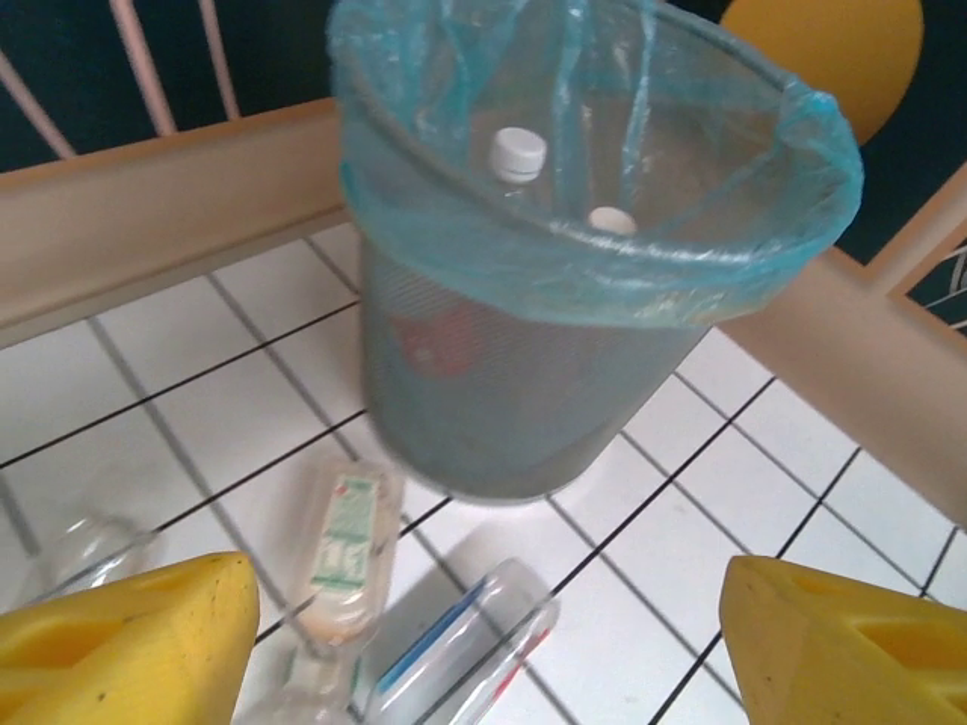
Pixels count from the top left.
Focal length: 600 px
### Is the pale-labelled bottle at [351, 544] sitting left or right of the bin at [497, 393] in the photo?
Left.

### Up or down in the image: which way must the bin at [497, 393] move to reach the pale-labelled bottle at [351, 544]?
Down.

